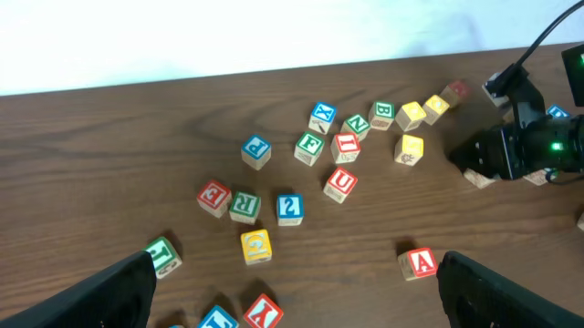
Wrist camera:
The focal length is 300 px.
[request] Printing this photo line by line beginning at the top, would the blue-edged block @ (215, 315) start printing earlier than the yellow block @ (412, 108)?
[reply] No
[request] If the camera were pointing due south, would the red-edged block @ (213, 199) be west or east of the yellow block @ (412, 108)?
[reply] East
[request] To push the blue-edged block @ (215, 315) away from the yellow block @ (412, 108), which side of the blue-edged block @ (215, 315) does my hand go on, left or right, from the camera's view?
[reply] Right
[request] If a wipe transition reveals the image starting from the left edge, is the gripper revealed before or after the blue-edged block @ (215, 315)?
[reply] After
[request] Rotate this image 180 degrees: would the yellow block @ (412, 108) then appear higher than the red-edged block @ (213, 199)?
[reply] No
